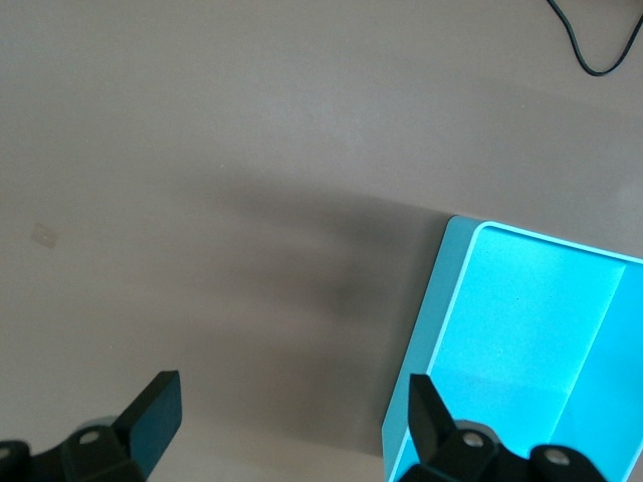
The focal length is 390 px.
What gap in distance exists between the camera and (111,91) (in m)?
0.409

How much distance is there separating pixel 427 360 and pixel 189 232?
294 mm

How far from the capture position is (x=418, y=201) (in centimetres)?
43.5

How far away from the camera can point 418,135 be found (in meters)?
0.419

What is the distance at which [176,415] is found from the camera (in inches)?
5.79

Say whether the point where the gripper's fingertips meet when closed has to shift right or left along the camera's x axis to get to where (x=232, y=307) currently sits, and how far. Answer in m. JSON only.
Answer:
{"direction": "left", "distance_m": 0.098}

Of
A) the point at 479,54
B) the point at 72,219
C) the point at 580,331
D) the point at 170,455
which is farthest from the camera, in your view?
the point at 170,455

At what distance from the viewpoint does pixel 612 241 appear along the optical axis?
445mm

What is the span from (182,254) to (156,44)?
225mm

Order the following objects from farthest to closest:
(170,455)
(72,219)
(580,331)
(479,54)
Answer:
1. (170,455)
2. (580,331)
3. (72,219)
4. (479,54)

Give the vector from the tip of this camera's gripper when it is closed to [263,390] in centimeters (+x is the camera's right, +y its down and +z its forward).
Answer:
(-6.5, 12.6, 32.4)

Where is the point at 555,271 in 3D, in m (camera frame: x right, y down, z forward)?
(0.271, 0.034, 0.452)

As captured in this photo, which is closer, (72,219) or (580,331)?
(72,219)

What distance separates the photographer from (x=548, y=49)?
40.0 cm

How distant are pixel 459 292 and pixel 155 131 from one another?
1.275 ft

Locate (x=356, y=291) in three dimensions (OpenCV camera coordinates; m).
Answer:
(0.038, 0.058, 0.459)

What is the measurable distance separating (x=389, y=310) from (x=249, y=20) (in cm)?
35.2

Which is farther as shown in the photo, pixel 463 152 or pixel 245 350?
pixel 245 350

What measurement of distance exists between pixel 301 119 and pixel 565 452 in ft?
1.240

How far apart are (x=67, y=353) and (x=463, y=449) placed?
52.4cm

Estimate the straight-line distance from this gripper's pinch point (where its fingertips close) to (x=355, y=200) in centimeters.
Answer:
29.5

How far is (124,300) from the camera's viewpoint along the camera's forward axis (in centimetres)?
46.2

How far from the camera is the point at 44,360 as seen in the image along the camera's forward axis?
480mm

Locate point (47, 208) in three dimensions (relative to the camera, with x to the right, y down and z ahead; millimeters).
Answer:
(-314, -39, 437)

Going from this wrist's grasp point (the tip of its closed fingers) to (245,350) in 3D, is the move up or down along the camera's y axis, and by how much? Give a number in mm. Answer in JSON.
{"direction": "down", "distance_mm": 73}

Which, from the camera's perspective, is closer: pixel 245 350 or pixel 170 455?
pixel 245 350

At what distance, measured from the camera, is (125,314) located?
0.466m
